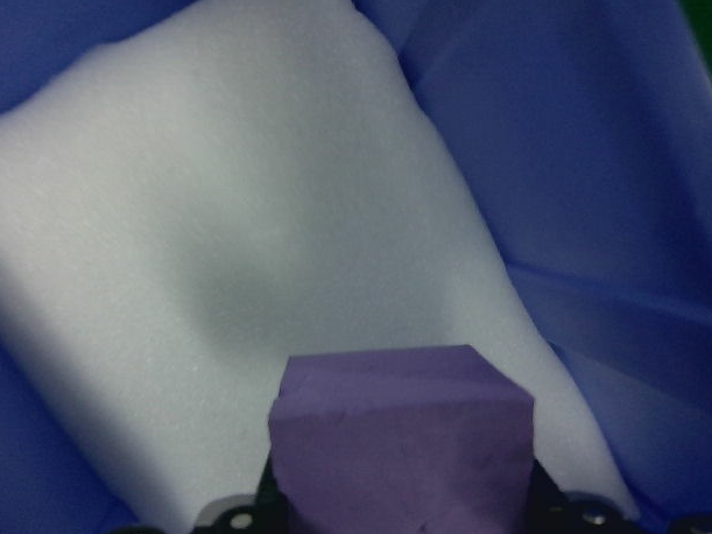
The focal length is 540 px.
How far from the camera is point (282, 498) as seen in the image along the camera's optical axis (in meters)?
0.119

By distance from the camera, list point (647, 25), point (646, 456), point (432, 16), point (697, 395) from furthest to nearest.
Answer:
1. point (646, 456)
2. point (432, 16)
3. point (697, 395)
4. point (647, 25)

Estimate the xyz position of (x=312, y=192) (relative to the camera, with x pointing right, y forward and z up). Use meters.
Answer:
(-0.016, 0.194, 0.027)

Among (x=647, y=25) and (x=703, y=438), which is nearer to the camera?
(x=647, y=25)

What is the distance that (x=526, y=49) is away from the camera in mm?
119

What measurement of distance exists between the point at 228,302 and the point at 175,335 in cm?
2.3

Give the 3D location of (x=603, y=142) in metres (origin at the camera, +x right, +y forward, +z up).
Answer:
(0.051, 0.112, 0.026)

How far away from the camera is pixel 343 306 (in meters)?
0.202

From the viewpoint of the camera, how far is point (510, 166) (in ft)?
0.510

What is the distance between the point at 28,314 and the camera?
0.190 metres

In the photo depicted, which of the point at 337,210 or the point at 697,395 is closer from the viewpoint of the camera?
the point at 697,395

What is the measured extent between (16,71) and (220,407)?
0.132 meters

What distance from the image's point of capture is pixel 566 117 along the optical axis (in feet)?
0.388

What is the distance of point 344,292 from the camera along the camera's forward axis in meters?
0.201

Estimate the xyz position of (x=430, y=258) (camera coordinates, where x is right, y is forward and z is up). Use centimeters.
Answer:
(2.8, 20.2, 0.3)

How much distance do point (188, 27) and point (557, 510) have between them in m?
0.183

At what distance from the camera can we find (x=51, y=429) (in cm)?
19.2

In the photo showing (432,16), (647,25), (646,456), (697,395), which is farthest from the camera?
(646,456)

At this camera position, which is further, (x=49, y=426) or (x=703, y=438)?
(x=49, y=426)

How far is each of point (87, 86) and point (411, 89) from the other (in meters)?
0.113

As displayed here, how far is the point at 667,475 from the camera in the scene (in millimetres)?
165

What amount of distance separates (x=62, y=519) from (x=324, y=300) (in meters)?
0.112

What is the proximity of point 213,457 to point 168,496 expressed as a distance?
0.89 inches
